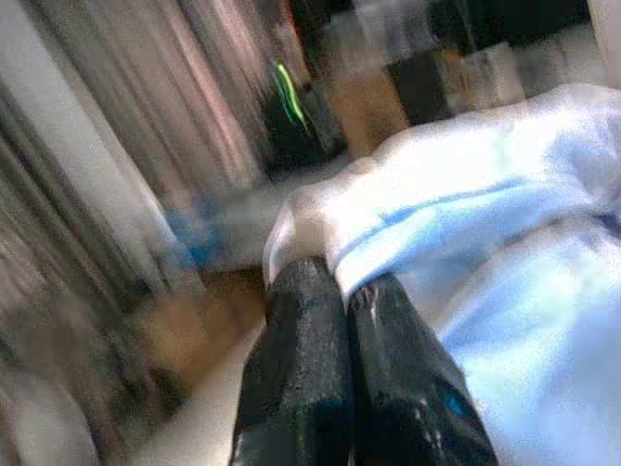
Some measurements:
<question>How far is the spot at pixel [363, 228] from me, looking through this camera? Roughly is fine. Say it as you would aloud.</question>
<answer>nine centimetres</answer>
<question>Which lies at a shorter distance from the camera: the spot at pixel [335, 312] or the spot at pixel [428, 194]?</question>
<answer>the spot at pixel [335, 312]</answer>
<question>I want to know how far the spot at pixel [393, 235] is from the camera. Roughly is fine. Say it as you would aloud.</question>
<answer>nine centimetres</answer>
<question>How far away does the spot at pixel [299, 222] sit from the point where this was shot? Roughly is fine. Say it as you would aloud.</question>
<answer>nine centimetres</answer>
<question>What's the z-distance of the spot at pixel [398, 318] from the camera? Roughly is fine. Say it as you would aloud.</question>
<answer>seven centimetres</answer>
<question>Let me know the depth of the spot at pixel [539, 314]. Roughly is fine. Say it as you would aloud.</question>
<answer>eleven centimetres</answer>
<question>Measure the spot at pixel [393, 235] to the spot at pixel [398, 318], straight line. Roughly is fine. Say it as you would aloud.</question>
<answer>two centimetres</answer>
